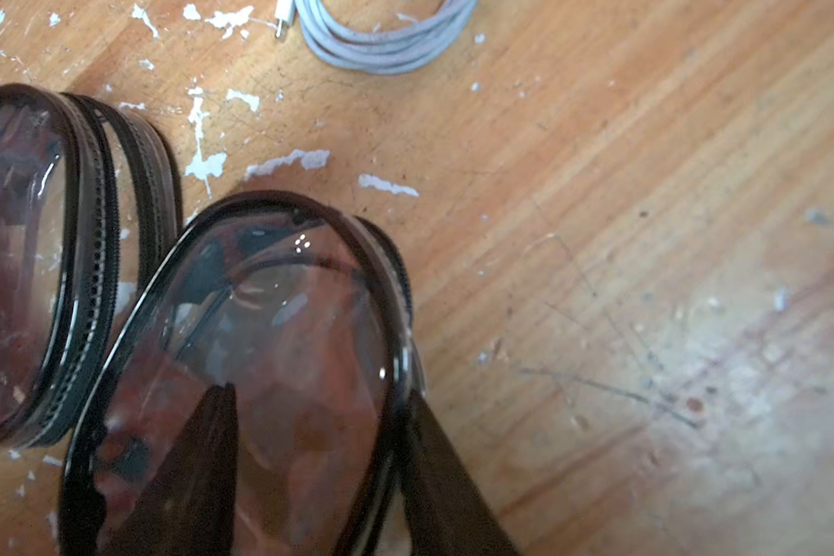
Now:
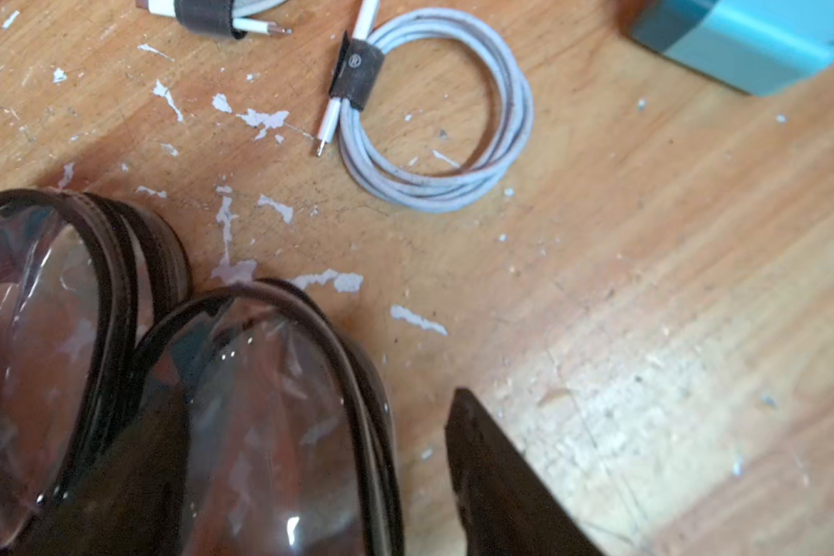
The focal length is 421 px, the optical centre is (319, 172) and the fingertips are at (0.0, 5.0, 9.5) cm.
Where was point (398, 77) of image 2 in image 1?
out of view
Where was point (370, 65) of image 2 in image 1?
out of view
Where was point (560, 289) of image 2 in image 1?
[543, 130]
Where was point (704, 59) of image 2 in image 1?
out of view
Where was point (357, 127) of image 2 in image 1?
out of view
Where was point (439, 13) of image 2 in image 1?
out of view
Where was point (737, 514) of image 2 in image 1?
[785, 357]
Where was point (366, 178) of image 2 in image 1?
[326, 49]
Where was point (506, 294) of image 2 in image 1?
[482, 144]
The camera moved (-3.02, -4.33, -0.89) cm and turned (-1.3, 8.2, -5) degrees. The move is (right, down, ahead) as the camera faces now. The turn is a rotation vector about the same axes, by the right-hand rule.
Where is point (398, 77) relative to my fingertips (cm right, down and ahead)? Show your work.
Match in image 1: out of view, so can't triangulate
Estimated depth ≈ 15.7 cm
Right of the camera ≈ 2.9 cm
Down from the camera ≈ -3.3 cm
From the fingertips = (right, down, depth) - fingertips = (2.9, -3.3, 15.7) - (0.0, 5.0, 9.5) = (2.9, -8.3, 6.2) cm
Would closing now pinch that exact spot? no
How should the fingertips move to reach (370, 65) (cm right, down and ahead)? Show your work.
Match in image 1: out of view, so can't triangulate
Estimated depth ≈ 14.7 cm
Right of the camera ≈ 1.8 cm
Down from the camera ≈ -3.5 cm
From the fingertips = (right, down, depth) - fingertips = (1.8, -3.5, 14.7) - (0.0, 5.0, 9.5) = (1.8, -8.5, 5.2) cm
Would closing now pinch that exact spot? no
